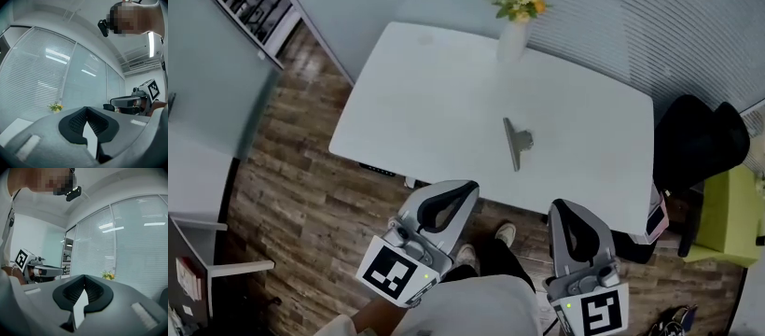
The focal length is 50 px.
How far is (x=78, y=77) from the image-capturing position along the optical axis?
2.809 feet

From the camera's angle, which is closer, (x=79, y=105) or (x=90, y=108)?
(x=90, y=108)

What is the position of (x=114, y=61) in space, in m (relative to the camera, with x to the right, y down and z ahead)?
(1.398, -1.029, 1.951)

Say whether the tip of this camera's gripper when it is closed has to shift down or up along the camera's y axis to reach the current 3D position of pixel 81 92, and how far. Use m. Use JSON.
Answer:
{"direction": "down", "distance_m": 0.091}

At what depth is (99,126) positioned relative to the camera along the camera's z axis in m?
0.064

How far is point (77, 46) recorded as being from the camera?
95.4 centimetres

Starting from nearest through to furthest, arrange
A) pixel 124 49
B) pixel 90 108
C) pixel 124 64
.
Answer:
pixel 90 108 < pixel 124 49 < pixel 124 64

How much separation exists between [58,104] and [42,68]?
21.37 inches

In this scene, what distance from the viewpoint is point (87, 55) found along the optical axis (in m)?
1.067

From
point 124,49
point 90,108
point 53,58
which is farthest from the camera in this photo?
point 124,49

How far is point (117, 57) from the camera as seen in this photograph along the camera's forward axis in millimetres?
2298

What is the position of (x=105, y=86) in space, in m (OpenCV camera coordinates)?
(0.553, 0.074, 1.229)

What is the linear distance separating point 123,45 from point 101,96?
243.2cm

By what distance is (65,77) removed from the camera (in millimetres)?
726

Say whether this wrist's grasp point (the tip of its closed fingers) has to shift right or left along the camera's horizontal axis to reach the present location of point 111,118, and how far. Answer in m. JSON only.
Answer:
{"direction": "right", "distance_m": 0.027}

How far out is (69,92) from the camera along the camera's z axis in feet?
2.384

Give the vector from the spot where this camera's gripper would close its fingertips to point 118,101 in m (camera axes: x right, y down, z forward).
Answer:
(0.107, 0.009, 0.036)

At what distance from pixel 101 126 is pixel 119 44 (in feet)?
8.921

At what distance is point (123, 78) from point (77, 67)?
2.834m

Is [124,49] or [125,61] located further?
[125,61]

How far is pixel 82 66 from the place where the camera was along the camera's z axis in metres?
0.935

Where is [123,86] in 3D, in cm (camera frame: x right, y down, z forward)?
(209.5, 15.3, 219.6)

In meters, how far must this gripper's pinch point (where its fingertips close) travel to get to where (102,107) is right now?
1.161

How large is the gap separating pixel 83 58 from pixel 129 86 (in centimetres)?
308.1

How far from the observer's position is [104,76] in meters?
1.302

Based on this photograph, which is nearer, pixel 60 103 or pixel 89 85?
pixel 60 103

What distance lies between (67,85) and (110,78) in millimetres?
1322
